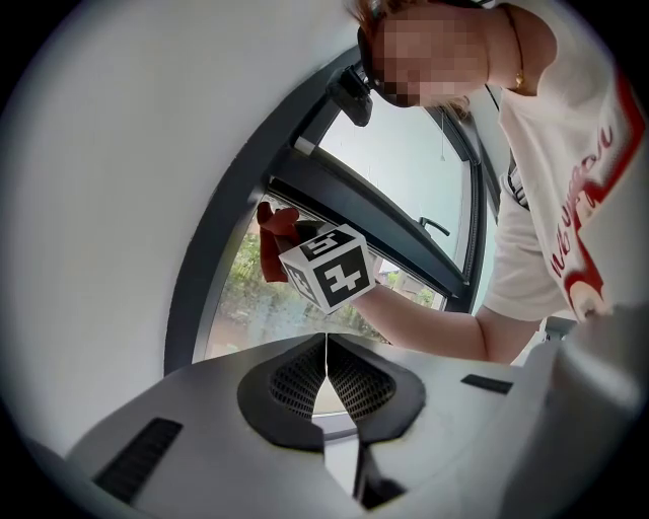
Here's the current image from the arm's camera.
further back: the surface at <253, 243> or the surface at <277, 151>: surface at <253, 243>
lens-to-surface at <201, 174> distance (centimeters): 14
depth of the surface at <347, 355> (centimeters): 8
estimated depth of the surface at <346, 144> (centimeters): 36
depth margin the surface at <325, 152> over the surface at <246, 363> (centimeters): 19
Distance (the surface at <346, 144>, the surface at <253, 243>) (centimeters): 35
3D dist the surface at <277, 151> to the surface at <246, 363> (centimeters): 25
